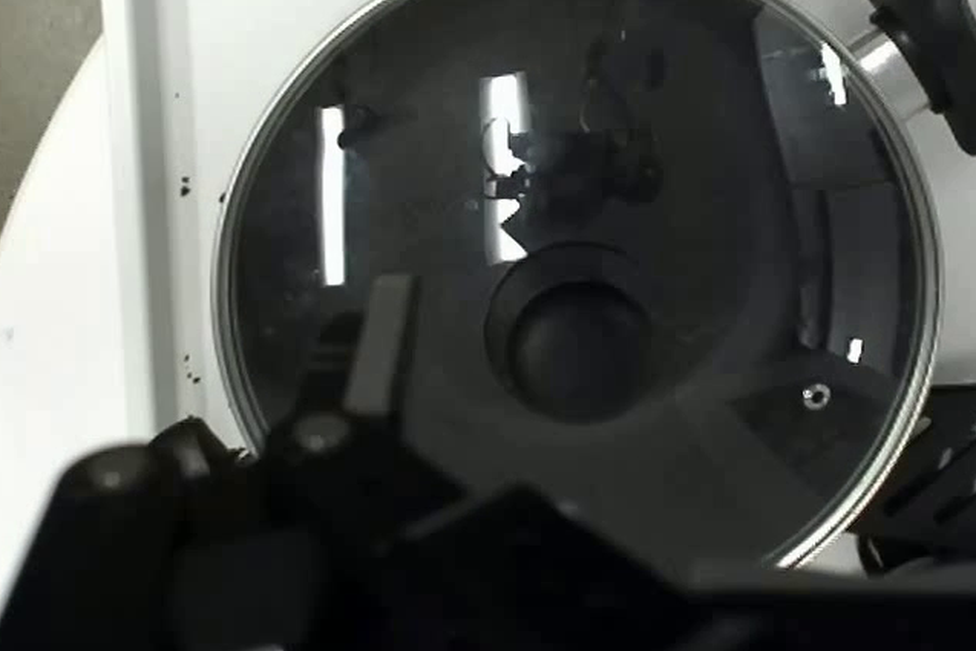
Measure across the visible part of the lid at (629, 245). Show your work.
Physical size ~ 24.1 cm
Edges: (259, 131), (925, 336)
Size in the image = sqrt((925 - 259)**2 + (336 - 131)**2) = 697 px
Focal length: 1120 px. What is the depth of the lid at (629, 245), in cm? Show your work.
Depth = focal length * physical size / size in the image = 1120 * 24.1 / 697 = 38.7 cm
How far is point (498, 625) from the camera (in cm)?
8.6
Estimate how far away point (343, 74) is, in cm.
38.4
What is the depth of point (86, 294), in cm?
51.0
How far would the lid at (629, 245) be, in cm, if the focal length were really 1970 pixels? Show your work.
Depth = focal length * physical size / size in the image = 1970 * 24.1 / 697 = 68.1 cm
